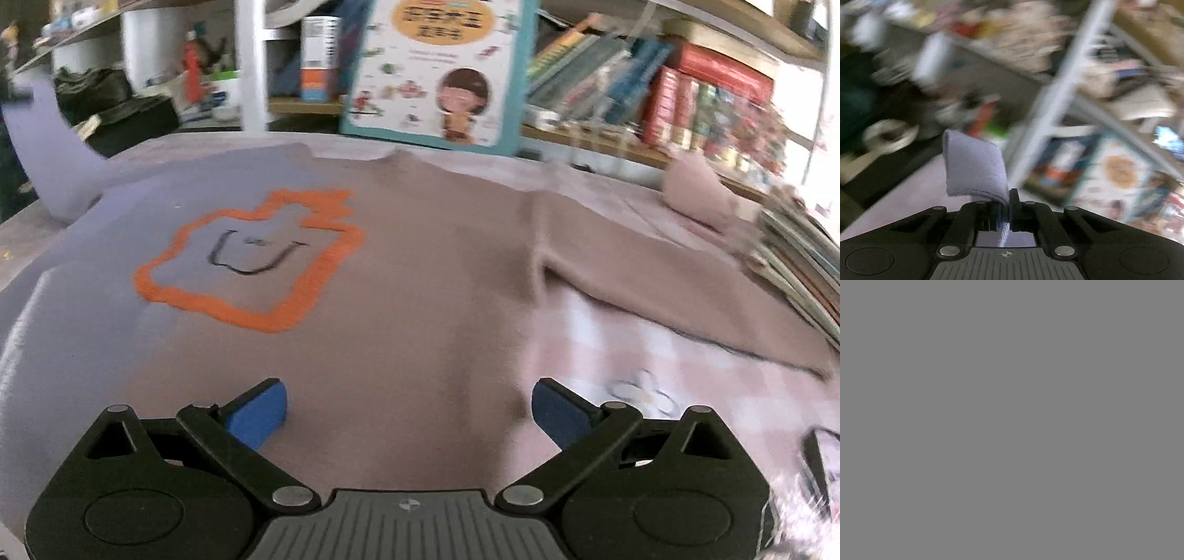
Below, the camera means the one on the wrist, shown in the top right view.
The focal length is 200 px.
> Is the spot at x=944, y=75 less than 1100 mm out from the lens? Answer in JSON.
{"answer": true}
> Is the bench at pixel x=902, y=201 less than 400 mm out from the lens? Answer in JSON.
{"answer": true}
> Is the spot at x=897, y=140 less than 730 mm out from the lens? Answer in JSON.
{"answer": true}
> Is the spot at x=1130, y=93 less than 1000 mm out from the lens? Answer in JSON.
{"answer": true}
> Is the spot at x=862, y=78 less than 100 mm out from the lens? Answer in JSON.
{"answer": false}
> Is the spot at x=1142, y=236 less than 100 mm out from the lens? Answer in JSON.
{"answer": true}
